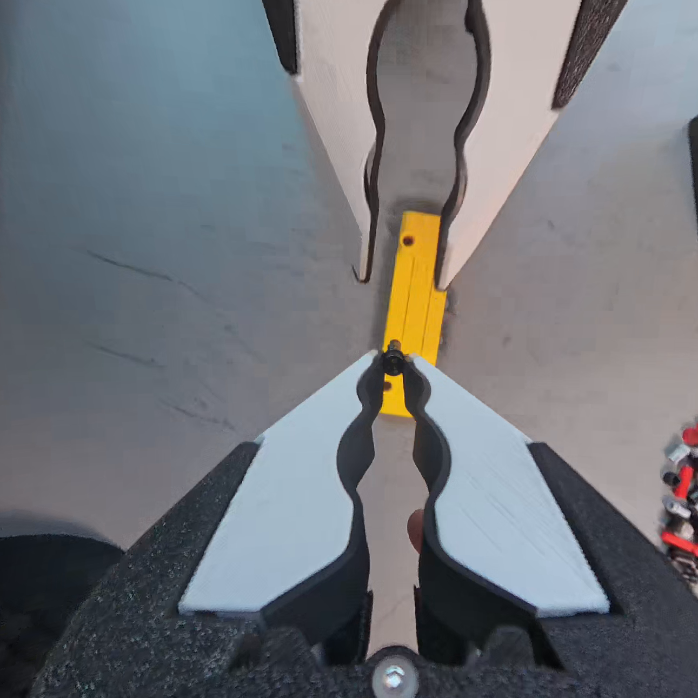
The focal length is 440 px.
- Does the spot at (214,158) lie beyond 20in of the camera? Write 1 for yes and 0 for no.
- 0
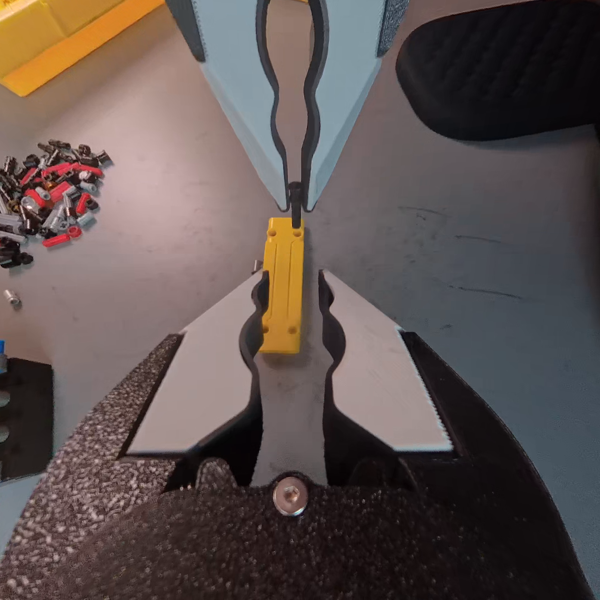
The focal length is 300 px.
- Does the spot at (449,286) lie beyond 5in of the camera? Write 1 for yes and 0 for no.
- 1
